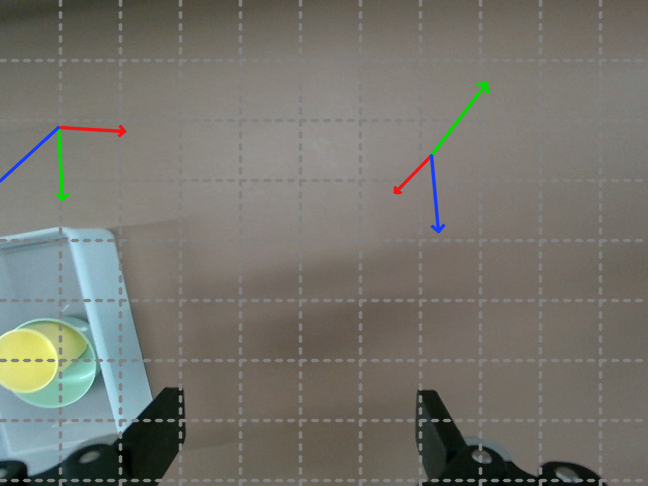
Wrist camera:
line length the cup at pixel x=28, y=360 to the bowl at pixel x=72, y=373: 2.6 inches
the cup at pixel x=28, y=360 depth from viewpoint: 17.5 inches
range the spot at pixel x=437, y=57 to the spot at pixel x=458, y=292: 12.4 inches
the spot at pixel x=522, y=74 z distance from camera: 19.9 inches
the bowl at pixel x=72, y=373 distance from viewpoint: 19.7 inches
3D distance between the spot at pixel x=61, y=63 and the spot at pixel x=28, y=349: 13.9 inches
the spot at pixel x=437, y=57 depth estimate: 19.7 inches
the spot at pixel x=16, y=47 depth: 19.2 inches
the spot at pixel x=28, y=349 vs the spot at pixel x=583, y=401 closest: The spot at pixel x=28, y=349
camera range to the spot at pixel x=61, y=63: 19.4 inches
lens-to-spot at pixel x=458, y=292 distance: 21.7 inches
